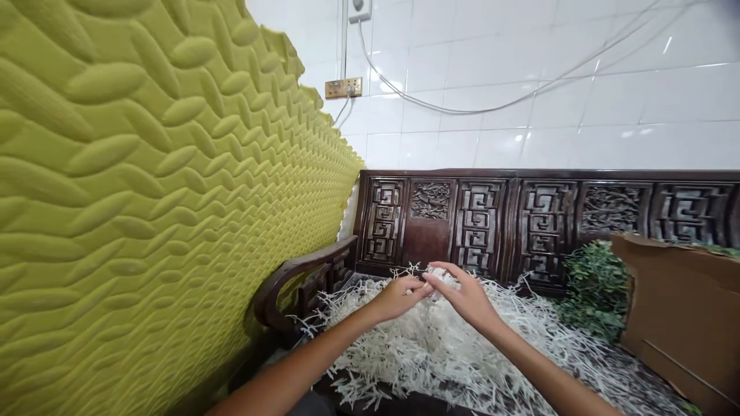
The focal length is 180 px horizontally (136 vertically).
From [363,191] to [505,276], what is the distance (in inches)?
28.77

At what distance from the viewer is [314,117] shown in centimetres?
25.6

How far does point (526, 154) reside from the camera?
27.04 inches

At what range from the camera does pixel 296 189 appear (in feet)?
1.07

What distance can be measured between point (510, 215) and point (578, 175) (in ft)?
0.92

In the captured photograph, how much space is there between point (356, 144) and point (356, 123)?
120 millimetres

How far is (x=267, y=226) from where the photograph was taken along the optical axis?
11.12 inches

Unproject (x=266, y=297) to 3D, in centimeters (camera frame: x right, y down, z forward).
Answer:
(-19.3, 22.1, 34.4)

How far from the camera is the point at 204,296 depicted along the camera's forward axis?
206 millimetres

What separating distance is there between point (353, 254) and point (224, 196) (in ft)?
2.38

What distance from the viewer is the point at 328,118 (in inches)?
12.24

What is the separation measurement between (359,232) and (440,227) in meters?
0.35

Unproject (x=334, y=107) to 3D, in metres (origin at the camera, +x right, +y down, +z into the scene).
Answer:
(-0.153, -0.617, 0.819)

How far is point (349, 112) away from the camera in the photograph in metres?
0.81

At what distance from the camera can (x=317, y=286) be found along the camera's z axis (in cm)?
56.5

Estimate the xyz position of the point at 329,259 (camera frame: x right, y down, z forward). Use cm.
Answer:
(-12.8, 21.3, 59.2)

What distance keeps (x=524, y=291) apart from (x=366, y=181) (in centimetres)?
84.1

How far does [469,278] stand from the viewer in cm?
31.4
